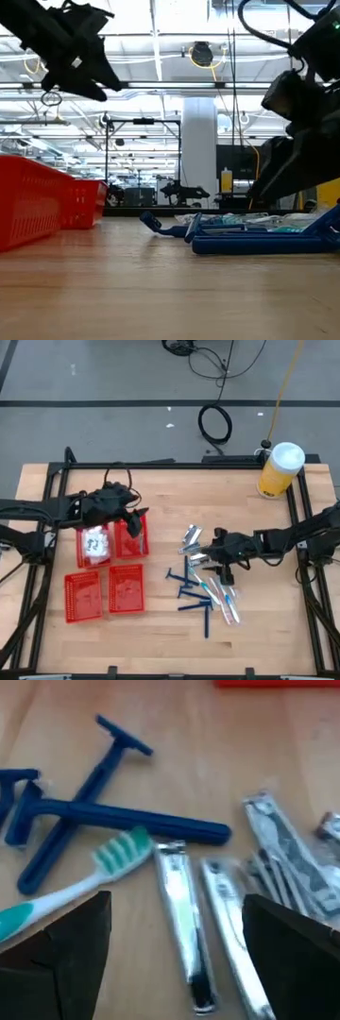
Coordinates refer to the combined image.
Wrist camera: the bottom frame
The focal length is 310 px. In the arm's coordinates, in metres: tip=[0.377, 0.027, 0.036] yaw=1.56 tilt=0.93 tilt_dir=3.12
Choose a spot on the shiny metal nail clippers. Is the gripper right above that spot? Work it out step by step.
Shiny metal nail clippers: pixel (186, 927)
Where the gripper would land: (166, 935)
Error right in the picture ≈ 0.008 m
Error up in the picture ≈ 0.001 m
Picture right, in the arm's axes = (cos(yaw), sin(yaw)) = (cos(1.56), sin(1.56)) = (0.011, 1.000)
Picture up, in the arm's axes = (-sin(yaw), cos(yaw)) = (-1.000, 0.011)
Move = error right · picture right + error up · picture up = 0.008 · (0.011, 1.000) + 0.001 · (-1.000, 0.011) = (-0.001, 0.008) m
Goal = tip + move = (0.377, 0.027) + (-0.001, 0.008) = (0.376, 0.035) m
Length of the move = √((-0.001)² + 0.008²) = 0.008 m
Lined up (within 0.02 m)? 0.008 < 0.02, so yes
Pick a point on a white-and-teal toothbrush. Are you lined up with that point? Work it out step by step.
White-and-teal toothbrush: pixel (45, 899)
Where the gripper would land: (166, 935)
Error right in the picture ≈ -0.056 m
Error up in the picture ≈ 0.014 m
Picture right, in the arm's axes = (cos(yaw), sin(yaw)) = (cos(1.56), sin(1.56)) = (0.011, 1.000)
Picture up, in the arm's axes = (-sin(yaw), cos(yaw)) = (-1.000, 0.011)
Move = error right · picture right + error up · picture up = -0.056 · (0.011, 1.000) + 0.014 · (-1.000, 0.011) = (-0.015, -0.056) m
Goal = tip + move = (0.377, 0.027) + (-0.015, -0.056) = (0.362, -0.029) m
Length of the move = √((-0.015)² + (-0.056)²) = 0.058 m
Lined up (within 0.02 m)? 0.058 ≥ 0.02, so no
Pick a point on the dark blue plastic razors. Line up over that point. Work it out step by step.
Dark blue plastic razors: pixel (77, 808)
Where the gripper would land: (166, 935)
Error right in the picture ≈ -0.045 m
Error up in the picture ≈ 0.058 m
Picture right, in the arm's axes = (cos(yaw), sin(yaw)) = (cos(1.56), sin(1.56)) = (0.011, 1.000)
Picture up, in the arm's axes = (-sin(yaw), cos(yaw)) = (-1.000, 0.011)
Move = error right · picture right + error up · picture up = -0.045 · (0.011, 1.000) + 0.058 · (-1.000, 0.011) = (-0.058, -0.044) m
Goal = tip + move = (0.377, 0.027) + (-0.058, -0.044) = (0.319, -0.017) m
Length of the move = √((-0.058)² + (-0.044)²) = 0.073 m
Lined up to begin with (within 0.02 m)? 0.073 ≥ 0.02, so no
